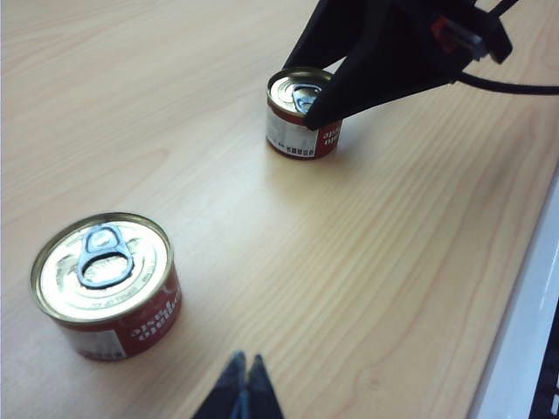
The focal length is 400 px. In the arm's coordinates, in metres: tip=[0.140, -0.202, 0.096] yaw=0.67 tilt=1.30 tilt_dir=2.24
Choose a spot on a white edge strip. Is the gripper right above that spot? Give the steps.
White edge strip: at (524, 332)
Spot straight below the gripper: below the picture
Gap right in the picture ~ 0.124 m
Gap up in the picture ~ 0.056 m
Picture right, in the arm's axes = (cos(yaw), sin(yaw)) = (cos(0.67), sin(0.67)) = (0.784, 0.621)
Picture up, in the arm's axes = (-sin(yaw), cos(yaw)) = (-0.621, 0.784)
Move = gap right * picture right + gap up * picture up = 0.124 * (0.784, 0.621) + 0.056 * (-0.621, 0.784) = (0.062, 0.121) m
Goal = tip + move = (0.140, -0.202) + (0.062, 0.121) = (0.202, -0.081) m
Distance to move = sqrt(0.062**2 + 0.121**2) = 0.136 m
Lined up (within 0.02 m)? 0.136 >= 0.02, so no
